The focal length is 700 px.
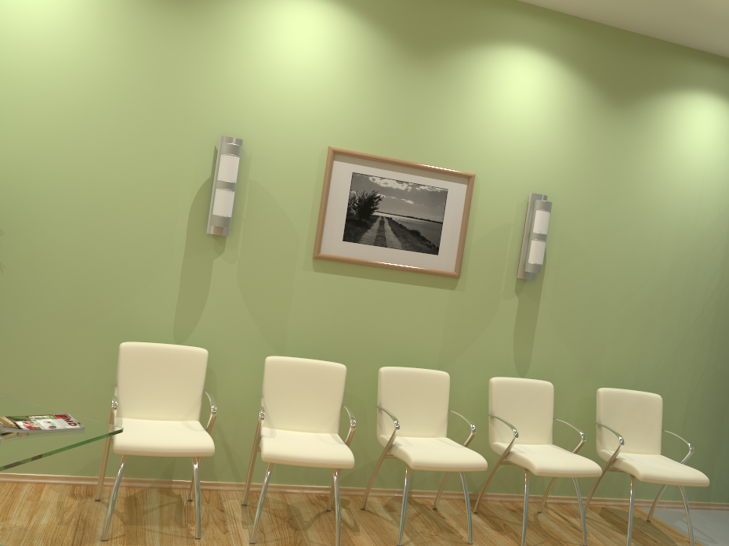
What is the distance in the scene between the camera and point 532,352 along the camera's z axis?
4792mm

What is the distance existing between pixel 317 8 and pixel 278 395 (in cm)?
234

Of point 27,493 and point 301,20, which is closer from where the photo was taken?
point 27,493

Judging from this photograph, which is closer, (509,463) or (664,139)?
(509,463)

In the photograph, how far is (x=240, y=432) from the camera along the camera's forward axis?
4.26 meters

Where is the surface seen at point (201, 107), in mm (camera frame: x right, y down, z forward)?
(-955, -966, 4051)

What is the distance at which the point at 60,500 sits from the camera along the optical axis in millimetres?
3758

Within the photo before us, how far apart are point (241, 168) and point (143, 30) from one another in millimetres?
936

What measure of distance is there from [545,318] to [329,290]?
1.55 m

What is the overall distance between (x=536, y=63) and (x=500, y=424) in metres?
2.40

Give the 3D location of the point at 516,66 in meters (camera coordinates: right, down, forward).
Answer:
(1.01, -1.37, 4.60)

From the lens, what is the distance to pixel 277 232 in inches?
167

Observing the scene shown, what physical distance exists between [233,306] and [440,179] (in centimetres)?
155

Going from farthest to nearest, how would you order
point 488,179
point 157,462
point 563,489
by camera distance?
point 563,489, point 488,179, point 157,462

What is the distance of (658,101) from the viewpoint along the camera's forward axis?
493 centimetres

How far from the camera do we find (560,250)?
480 cm

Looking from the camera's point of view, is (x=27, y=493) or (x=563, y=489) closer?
(x=27, y=493)

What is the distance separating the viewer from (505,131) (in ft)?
15.1

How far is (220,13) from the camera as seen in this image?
4.04 m

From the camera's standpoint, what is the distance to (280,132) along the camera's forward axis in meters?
4.19

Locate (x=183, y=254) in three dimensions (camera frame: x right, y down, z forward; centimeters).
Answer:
(-107, -11, 409)

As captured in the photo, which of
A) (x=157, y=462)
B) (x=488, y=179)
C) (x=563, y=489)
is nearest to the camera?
(x=157, y=462)

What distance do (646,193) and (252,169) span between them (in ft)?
9.17
